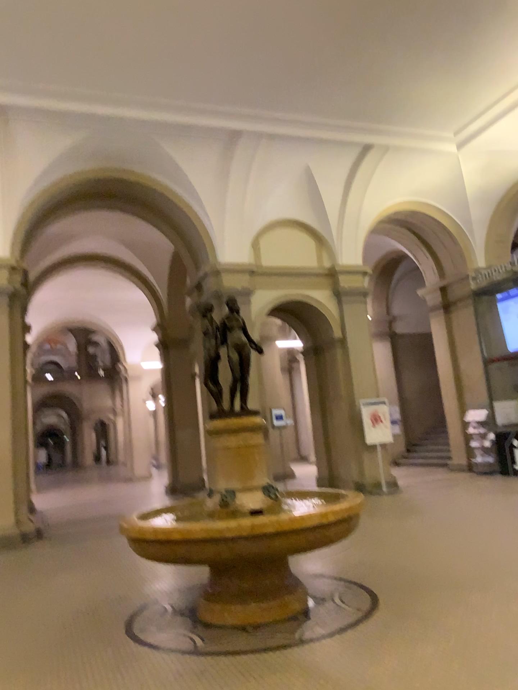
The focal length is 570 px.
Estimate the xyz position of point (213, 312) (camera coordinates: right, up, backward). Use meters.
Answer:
(-0.38, 0.21, -4.83)

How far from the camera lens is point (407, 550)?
16.2 ft

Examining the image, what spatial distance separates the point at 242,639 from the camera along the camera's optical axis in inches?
150

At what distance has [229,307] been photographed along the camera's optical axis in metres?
4.88

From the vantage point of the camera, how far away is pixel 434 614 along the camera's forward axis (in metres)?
3.81

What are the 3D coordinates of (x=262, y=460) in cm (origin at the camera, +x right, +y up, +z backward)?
(3, -102, -472)

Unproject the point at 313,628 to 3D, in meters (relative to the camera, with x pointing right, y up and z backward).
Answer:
(0.37, -1.97, -3.87)

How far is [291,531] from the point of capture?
378 cm

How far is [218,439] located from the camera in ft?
15.1

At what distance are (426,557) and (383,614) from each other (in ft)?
3.22

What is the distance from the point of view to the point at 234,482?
4652 mm

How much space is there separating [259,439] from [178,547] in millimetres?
1202

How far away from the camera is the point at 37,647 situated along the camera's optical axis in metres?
3.87

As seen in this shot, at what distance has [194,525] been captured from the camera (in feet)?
12.2
